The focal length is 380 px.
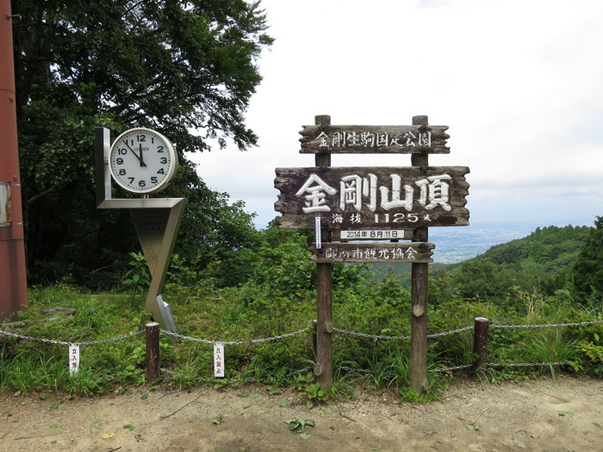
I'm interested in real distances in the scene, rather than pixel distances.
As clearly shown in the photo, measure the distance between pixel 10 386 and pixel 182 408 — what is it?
2.09 metres

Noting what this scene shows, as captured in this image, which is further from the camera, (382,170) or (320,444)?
(382,170)

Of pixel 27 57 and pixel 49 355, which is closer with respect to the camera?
pixel 49 355

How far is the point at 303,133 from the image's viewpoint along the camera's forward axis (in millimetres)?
4203

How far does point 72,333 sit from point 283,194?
354cm

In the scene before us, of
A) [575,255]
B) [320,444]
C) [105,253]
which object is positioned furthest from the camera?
[575,255]

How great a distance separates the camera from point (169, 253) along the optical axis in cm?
547

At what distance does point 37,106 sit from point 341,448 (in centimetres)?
1074

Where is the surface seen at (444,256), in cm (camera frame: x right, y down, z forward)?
(213, 46, 561)

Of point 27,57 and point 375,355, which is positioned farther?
point 27,57

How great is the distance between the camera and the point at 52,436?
3562mm

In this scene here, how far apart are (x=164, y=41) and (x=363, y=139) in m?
12.1

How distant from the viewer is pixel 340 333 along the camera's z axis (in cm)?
490

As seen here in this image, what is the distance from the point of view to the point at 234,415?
3.88 meters

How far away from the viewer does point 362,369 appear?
4.54m

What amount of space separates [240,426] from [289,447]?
1.83 feet

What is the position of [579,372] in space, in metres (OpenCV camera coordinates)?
(3.52, 1.86, 4.79)

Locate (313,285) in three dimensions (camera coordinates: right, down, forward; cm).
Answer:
(23, 118, 752)

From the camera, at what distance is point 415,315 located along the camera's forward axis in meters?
4.28

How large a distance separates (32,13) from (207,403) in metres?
10.9

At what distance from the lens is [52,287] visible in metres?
8.92

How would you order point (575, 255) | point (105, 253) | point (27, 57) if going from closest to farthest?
1. point (27, 57)
2. point (105, 253)
3. point (575, 255)

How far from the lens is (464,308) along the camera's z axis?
530 cm
